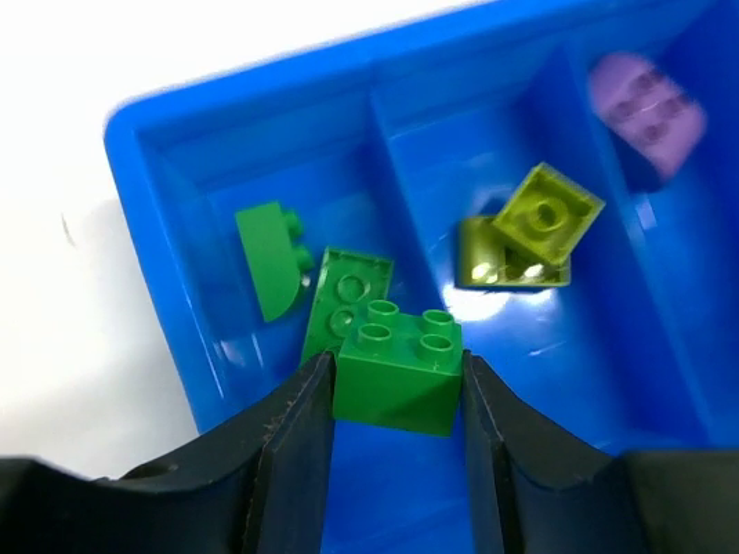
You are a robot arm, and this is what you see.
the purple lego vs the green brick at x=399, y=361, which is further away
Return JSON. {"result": "purple lego"}
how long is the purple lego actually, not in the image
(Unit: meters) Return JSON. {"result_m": 0.057}
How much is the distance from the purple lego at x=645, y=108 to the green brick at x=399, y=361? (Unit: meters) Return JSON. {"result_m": 0.176}
